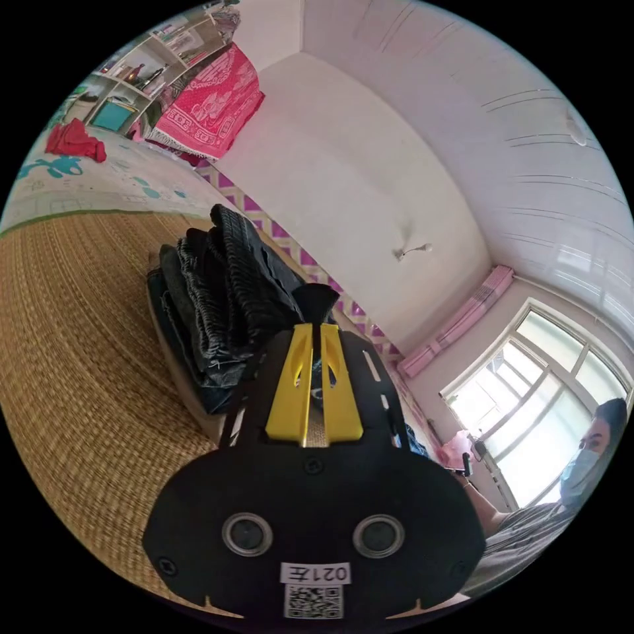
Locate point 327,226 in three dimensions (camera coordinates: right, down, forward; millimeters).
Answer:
(74, -950, 1710)

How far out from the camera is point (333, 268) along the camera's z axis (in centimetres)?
190.9

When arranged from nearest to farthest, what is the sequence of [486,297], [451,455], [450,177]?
[451,455]
[450,177]
[486,297]

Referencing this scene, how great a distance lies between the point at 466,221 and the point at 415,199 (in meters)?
0.815

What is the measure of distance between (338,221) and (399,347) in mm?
1798

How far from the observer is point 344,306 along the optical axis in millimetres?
2098

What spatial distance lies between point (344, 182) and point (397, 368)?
2.330m

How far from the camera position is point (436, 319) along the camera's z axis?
2259 millimetres

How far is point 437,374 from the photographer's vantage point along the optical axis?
6.438ft

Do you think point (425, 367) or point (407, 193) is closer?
point (407, 193)

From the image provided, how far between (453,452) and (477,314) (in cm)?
171.8

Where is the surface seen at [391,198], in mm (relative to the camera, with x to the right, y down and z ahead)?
(736, -1276, 1587)

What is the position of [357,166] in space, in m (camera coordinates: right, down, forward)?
(0.367, -1.509, 1.411)

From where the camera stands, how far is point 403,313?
86.73 inches

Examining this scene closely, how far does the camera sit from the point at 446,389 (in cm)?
180.7

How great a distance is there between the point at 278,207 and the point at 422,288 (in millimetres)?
1874

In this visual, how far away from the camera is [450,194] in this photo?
152.5cm

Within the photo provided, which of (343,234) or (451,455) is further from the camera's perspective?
(343,234)

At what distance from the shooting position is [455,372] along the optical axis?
5.925ft

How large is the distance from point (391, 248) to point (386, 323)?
90.7 centimetres

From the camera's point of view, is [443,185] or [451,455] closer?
[451,455]

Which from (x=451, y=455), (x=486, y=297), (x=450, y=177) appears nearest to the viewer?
(x=451, y=455)

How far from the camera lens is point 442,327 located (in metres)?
2.172
